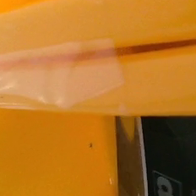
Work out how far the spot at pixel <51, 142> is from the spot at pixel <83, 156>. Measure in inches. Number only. 0.7
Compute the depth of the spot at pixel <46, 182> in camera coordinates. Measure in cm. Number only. 13.7
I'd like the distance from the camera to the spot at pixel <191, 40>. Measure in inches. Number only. 1.8
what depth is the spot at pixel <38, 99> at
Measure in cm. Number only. 7.2
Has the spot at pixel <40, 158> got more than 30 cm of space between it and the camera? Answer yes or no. no
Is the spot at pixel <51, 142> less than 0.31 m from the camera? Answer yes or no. yes
